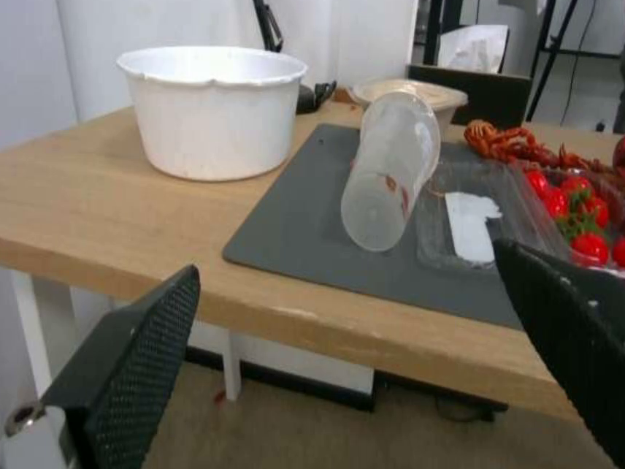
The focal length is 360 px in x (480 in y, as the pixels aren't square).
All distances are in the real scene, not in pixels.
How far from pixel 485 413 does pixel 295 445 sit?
62.7 centimetres

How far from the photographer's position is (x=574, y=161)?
469mm

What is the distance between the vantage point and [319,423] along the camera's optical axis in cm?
112.1

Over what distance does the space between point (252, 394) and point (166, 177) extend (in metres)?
0.883

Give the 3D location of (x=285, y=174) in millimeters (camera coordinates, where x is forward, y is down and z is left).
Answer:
(448, -56, 34)

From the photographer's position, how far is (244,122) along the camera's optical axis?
0.391 m

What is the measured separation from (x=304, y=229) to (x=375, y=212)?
73 mm

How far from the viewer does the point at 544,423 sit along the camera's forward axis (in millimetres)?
1163

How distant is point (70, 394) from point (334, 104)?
0.761 metres

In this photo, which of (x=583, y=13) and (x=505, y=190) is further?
(x=583, y=13)

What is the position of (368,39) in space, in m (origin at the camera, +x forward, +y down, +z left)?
(0.757, -0.311, -0.119)

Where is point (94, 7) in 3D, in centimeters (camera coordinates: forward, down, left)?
(93.3, -44.7, 57.2)

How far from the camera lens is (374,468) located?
1.023 metres

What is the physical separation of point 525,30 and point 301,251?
2.676 metres

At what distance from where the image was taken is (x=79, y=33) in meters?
0.969

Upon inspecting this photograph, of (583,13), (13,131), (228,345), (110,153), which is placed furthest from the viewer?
(583,13)

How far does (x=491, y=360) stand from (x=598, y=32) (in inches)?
109.09

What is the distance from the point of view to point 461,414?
116.9cm

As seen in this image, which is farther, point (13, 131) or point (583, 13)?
point (583, 13)

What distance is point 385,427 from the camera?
1121mm

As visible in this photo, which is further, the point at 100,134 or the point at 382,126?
the point at 100,134

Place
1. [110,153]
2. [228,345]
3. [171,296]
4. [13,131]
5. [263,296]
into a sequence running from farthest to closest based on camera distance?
[228,345], [13,131], [110,153], [263,296], [171,296]

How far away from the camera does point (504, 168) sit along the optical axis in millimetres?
425
